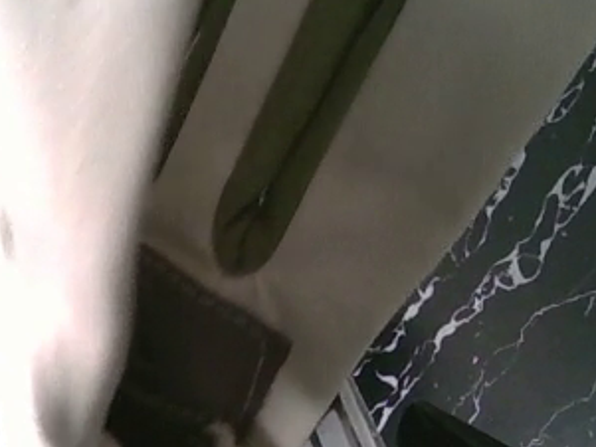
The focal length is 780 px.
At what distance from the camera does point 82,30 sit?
0.087 m

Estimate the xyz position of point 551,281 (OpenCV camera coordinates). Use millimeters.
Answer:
(135, 33, 439)

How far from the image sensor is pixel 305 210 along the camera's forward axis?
15.1cm

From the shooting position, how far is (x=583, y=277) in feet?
1.395

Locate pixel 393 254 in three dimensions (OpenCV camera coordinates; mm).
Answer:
(17, 6, 150)

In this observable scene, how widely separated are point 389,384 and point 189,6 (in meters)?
0.443

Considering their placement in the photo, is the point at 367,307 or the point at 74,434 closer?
the point at 74,434

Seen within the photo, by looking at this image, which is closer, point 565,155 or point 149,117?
point 149,117

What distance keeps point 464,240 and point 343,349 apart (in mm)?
353

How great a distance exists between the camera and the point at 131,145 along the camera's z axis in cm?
9.0

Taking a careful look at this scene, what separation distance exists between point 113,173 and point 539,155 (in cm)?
42.0

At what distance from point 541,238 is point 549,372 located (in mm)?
79

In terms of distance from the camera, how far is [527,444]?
41.1 cm

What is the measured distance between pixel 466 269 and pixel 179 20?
1.393 feet

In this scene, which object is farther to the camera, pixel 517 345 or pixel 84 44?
pixel 517 345

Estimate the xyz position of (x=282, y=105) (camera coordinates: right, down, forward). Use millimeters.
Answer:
(-3, -21, 145)

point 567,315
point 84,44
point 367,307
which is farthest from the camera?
point 567,315

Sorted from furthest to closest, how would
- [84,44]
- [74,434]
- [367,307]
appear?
[367,307] > [74,434] > [84,44]

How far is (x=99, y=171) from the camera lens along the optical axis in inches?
3.70

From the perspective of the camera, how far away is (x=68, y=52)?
8.9 cm

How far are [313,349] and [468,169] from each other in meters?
0.049

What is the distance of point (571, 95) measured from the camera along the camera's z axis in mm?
480

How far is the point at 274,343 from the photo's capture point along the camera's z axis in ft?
0.537
